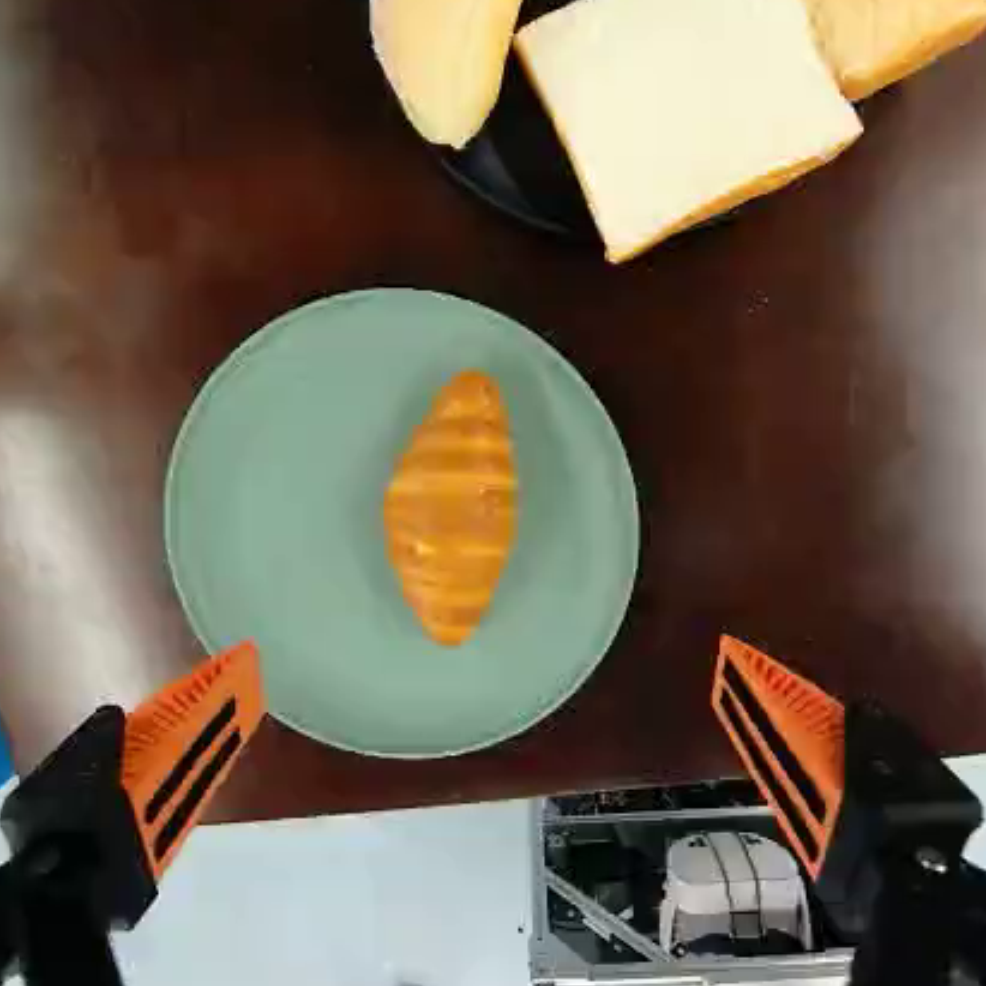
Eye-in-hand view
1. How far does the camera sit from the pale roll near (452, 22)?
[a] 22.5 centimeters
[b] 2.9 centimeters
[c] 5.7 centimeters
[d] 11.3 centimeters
a
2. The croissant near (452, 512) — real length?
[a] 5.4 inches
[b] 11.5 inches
a
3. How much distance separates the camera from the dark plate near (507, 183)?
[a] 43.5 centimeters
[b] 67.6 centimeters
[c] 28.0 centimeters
c
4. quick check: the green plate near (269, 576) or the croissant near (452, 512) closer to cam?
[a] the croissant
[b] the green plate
a
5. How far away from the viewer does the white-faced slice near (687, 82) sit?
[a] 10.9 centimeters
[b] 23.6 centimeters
b
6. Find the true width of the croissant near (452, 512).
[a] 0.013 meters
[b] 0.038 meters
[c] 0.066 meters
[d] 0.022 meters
c
